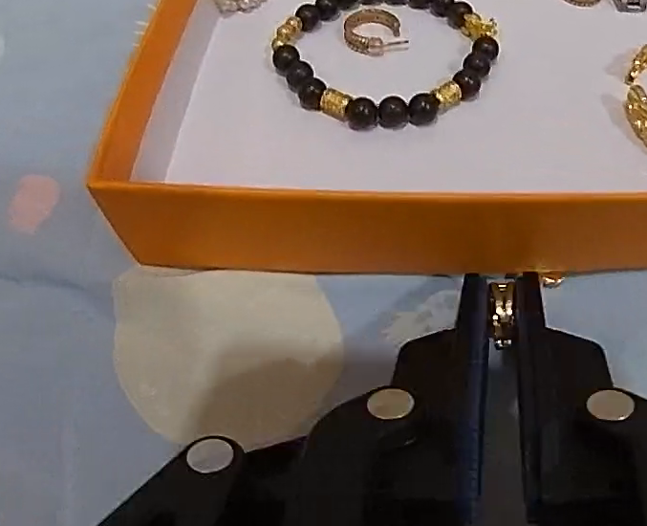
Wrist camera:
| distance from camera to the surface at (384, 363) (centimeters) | 12.3 |
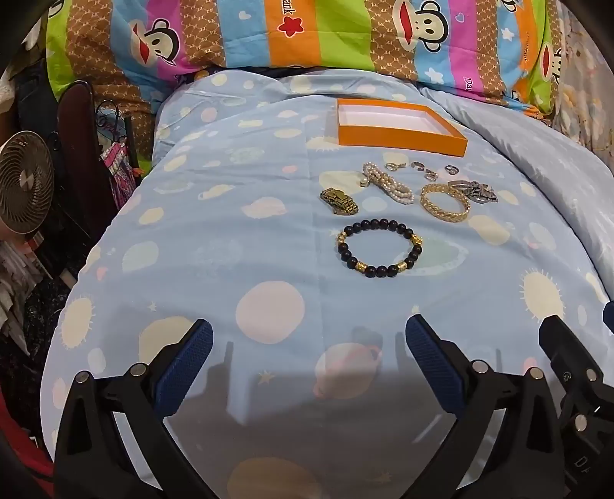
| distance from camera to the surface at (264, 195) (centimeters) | 24.4 |
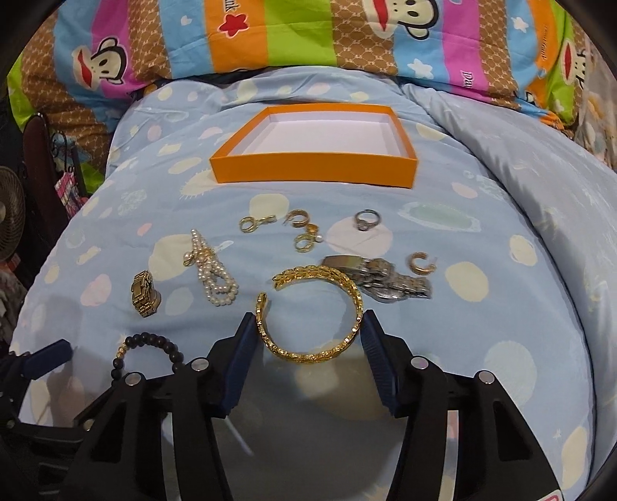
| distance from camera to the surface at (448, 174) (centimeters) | 22.4 |
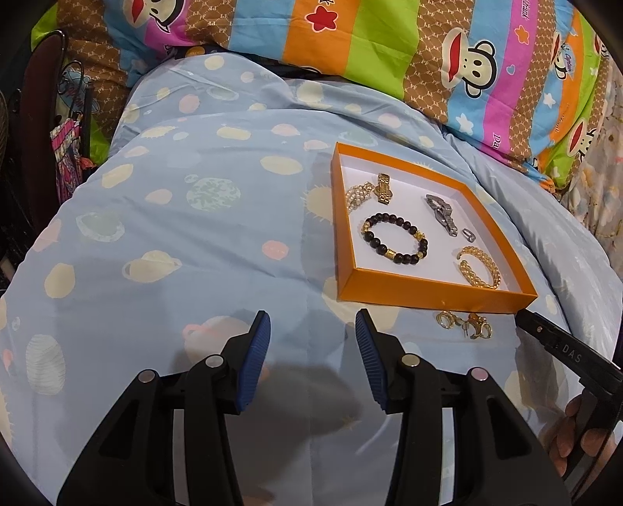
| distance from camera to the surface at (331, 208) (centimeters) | 21.9 |
